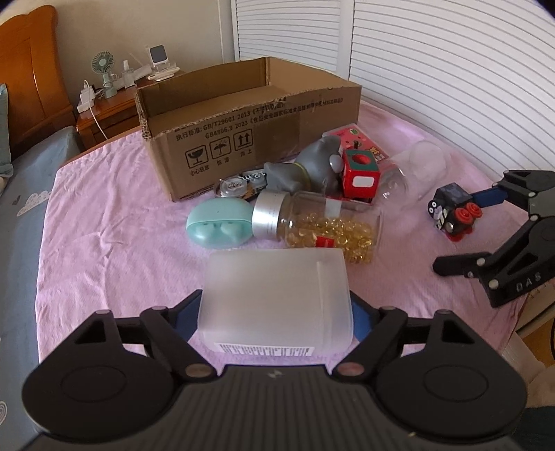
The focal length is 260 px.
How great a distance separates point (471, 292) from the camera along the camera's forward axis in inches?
6.54

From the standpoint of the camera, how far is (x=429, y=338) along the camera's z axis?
0.234ft

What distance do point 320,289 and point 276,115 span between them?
0.595ft

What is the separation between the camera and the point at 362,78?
1.908 ft

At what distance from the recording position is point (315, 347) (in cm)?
11.0

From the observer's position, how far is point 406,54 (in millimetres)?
433

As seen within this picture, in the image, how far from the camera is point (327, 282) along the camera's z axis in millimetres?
131

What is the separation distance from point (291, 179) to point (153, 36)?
121.3 centimetres

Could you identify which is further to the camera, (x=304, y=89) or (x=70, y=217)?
(x=304, y=89)

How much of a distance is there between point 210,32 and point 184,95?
0.982m

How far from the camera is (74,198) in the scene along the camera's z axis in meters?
0.264

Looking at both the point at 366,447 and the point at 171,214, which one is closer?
the point at 366,447

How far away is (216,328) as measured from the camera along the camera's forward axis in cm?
11.7

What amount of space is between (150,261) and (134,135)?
10.83 inches

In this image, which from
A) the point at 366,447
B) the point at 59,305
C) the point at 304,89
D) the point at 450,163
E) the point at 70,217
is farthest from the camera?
the point at 304,89

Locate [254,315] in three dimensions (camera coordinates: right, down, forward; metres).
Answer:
(-0.010, 0.040, 0.121)

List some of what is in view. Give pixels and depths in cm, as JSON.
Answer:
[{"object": "white louvred doors", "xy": [451, 69], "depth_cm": 36.5}, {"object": "frosted box", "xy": [274, 298], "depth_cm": 12.6}, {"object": "pink sheet", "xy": [103, 207], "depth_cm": 24.8}]

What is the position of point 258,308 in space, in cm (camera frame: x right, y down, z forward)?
(-0.8, 3.7, 12.3)
